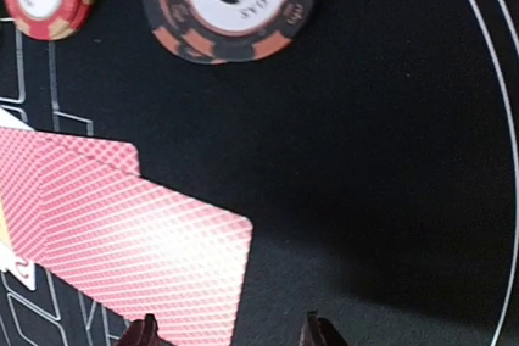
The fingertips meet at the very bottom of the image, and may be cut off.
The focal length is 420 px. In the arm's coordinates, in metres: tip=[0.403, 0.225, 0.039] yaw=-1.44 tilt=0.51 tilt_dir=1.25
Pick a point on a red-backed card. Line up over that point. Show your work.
Red-backed card: pixel (144, 247)
Where the gripper would land: (268, 289)
Offset right in the image ≈ -0.044 m
Offset up in the image ≈ 0.003 m
Image right, in the arm's axes = (cos(yaw), sin(yaw)) = (cos(-1.44), sin(-1.44)) = (0.130, -0.991)
Image up, in the arm's axes = (-sin(yaw), cos(yaw)) = (0.991, 0.130)
Move = offset right × image right + offset up × image up = -0.044 × (0.130, -0.991) + 0.003 × (0.991, 0.130) = (-0.003, 0.044) m
Goal = tip + move = (0.403, 0.225) + (-0.003, 0.044) = (0.400, 0.269) m
Distance to move = √((-0.003)² + 0.044²) = 0.044 m
Already lined up (within 0.02 m)? 0.044 ≥ 0.02, so no
